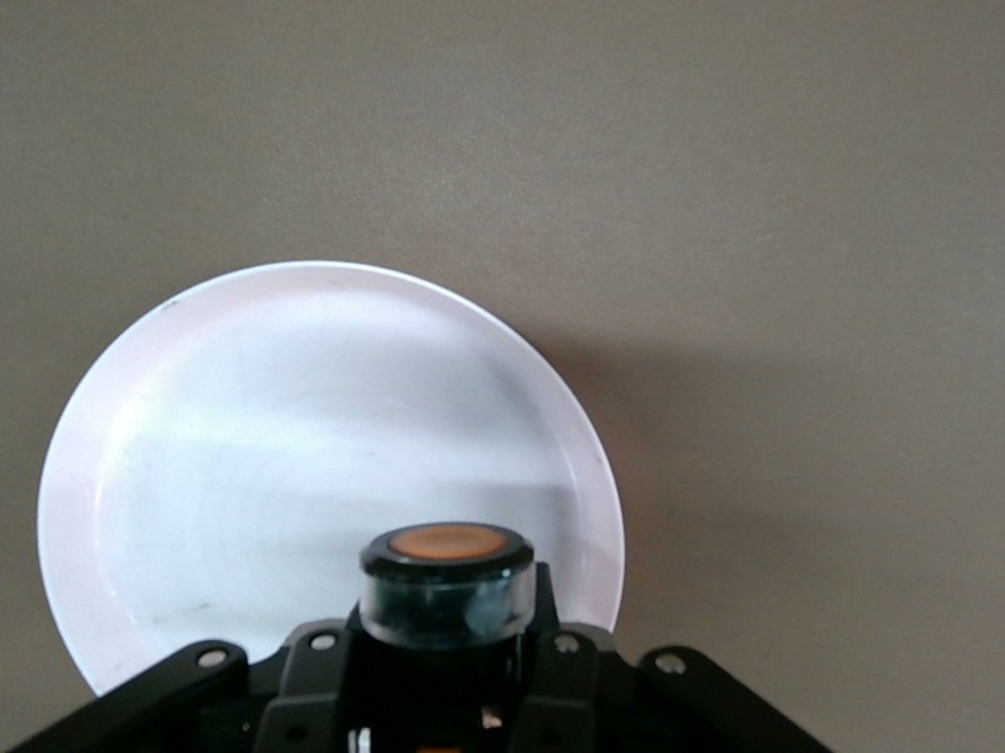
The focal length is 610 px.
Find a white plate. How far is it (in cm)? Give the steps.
Pixel: (302, 408)
Edge pixels: (39, 497), (590, 426)
Size in the image = √((590 − 39)² + (497 − 426)²) = 556 px
Actual size ≈ 17.3 cm
Depth = focal length × actual size ÷ size in the image = 610 × 17.3 ÷ 556 = 19.0 cm
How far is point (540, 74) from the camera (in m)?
0.186
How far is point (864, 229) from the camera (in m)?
0.190
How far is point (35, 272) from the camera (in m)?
0.198
